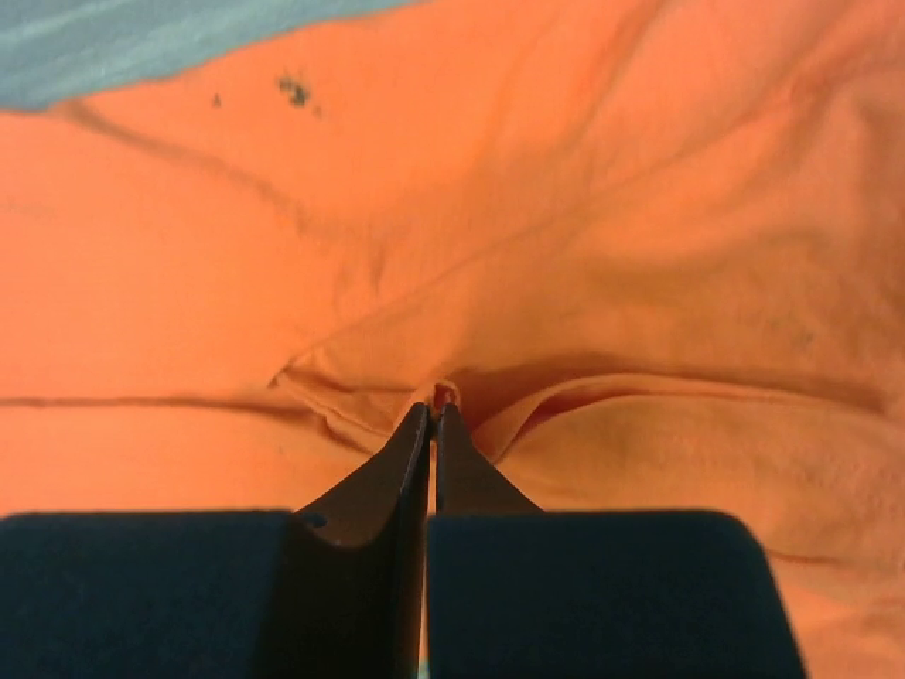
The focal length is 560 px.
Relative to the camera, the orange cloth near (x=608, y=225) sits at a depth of 5.4 inches.
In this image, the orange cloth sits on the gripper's right.
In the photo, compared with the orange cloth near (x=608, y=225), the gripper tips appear lower.
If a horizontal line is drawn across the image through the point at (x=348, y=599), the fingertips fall above it.
